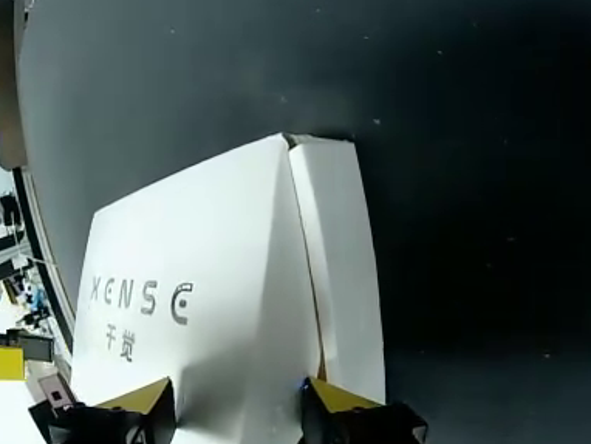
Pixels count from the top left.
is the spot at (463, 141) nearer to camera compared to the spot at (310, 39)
yes

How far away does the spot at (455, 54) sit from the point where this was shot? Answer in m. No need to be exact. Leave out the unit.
0.10

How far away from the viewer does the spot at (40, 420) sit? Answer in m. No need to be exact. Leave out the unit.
1.92

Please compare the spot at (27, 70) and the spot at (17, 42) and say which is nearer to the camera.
spot at (27, 70)

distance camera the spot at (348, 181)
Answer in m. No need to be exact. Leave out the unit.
0.12

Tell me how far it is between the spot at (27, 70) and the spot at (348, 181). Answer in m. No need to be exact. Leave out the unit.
0.73

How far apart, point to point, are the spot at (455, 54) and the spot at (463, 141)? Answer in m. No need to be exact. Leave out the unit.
0.03

